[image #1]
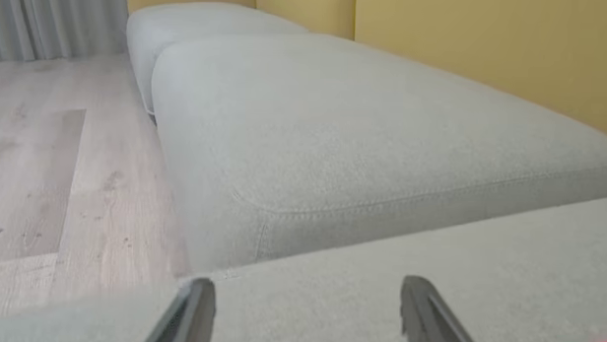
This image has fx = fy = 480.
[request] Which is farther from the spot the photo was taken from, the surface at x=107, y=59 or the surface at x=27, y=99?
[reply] My answer is the surface at x=107, y=59.
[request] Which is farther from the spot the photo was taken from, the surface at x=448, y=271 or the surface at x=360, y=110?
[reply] The surface at x=360, y=110 is further.
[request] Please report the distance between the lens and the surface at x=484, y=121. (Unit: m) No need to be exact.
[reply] I'd say 0.64 metres.
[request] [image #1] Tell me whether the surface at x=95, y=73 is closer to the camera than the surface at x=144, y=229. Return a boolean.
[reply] False
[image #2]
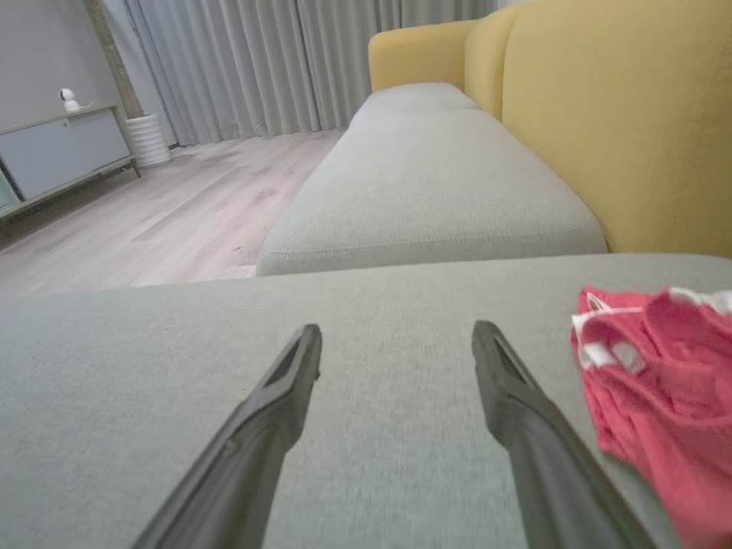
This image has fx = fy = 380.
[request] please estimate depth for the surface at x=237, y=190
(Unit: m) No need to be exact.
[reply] That's 2.19 metres.
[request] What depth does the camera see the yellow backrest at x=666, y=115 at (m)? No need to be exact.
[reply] The depth is 0.43 metres.
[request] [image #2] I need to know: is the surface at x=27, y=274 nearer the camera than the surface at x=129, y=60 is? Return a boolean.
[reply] True
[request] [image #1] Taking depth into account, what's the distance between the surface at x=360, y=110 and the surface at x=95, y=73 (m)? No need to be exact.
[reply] They're about 2.46 metres apart.
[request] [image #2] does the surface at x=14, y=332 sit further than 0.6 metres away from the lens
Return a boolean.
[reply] False
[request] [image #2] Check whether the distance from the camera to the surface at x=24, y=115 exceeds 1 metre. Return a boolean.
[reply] True
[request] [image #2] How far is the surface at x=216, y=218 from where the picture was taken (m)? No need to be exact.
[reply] Approximately 1.82 metres.
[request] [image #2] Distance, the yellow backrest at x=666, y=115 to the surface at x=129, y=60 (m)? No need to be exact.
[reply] 3.96 metres or so.
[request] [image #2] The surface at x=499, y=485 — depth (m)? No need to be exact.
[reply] Roughly 0.18 metres.
